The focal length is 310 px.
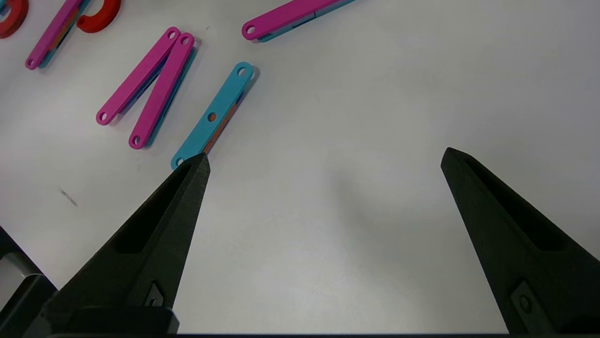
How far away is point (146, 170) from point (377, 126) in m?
0.224

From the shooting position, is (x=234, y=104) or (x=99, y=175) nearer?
(x=234, y=104)

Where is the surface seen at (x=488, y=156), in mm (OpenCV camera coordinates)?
(134, -12, 219)

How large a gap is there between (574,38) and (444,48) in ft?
0.286

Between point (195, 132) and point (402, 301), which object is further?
point (195, 132)

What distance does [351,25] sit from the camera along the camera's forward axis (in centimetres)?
27.5

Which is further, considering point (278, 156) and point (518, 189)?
point (278, 156)

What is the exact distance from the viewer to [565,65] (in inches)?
8.63

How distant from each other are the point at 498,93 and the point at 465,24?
6.6 centimetres

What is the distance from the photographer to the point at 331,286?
0.226m

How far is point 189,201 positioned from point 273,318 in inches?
6.52

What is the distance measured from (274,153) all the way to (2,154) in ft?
1.168

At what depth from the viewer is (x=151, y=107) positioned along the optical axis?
0.301m

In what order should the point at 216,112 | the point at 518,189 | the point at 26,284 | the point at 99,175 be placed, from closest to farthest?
the point at 518,189 → the point at 216,112 → the point at 99,175 → the point at 26,284

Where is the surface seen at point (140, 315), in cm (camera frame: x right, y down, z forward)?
(-3.3, 2.9, 6.2)

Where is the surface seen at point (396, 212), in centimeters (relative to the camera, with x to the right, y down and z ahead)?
(7.0, 2.9, 22.6)

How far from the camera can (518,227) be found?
8.0 cm

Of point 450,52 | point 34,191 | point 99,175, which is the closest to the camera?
point 450,52

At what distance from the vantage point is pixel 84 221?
1.010ft

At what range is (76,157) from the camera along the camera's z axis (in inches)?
13.04

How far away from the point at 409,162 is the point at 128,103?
29.3 cm

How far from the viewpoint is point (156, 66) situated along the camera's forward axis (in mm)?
315

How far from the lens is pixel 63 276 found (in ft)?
0.986
